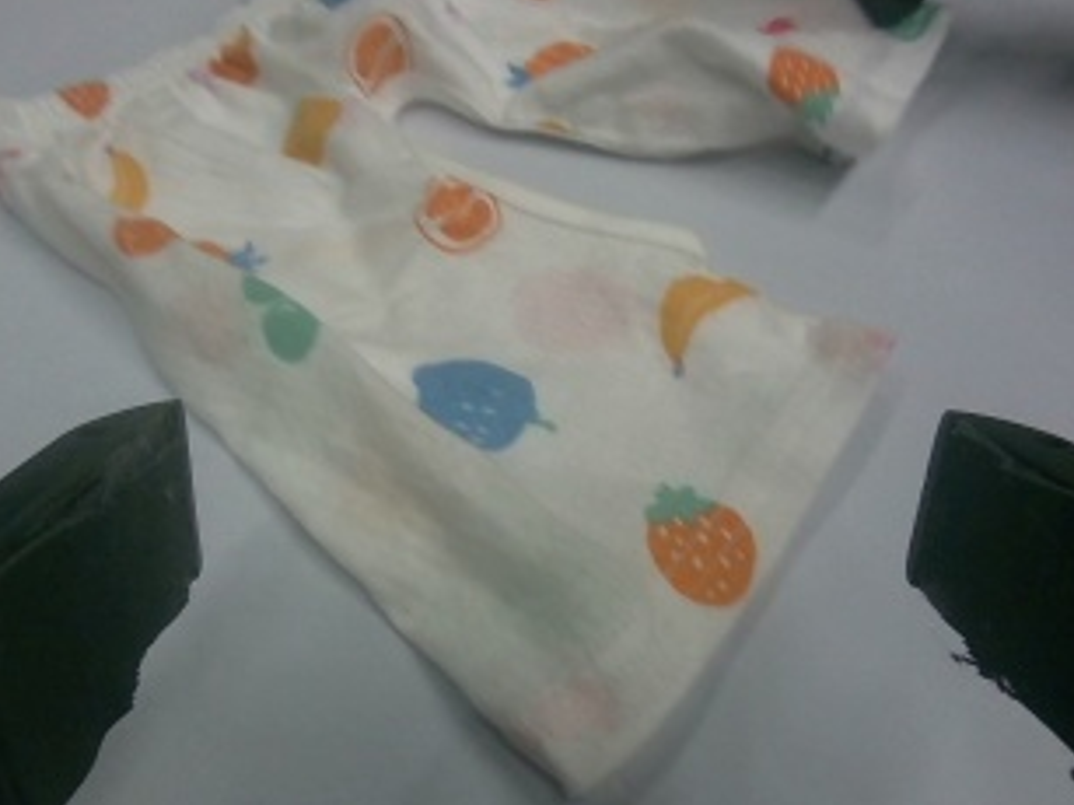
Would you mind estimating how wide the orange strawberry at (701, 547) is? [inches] 0.9 inches
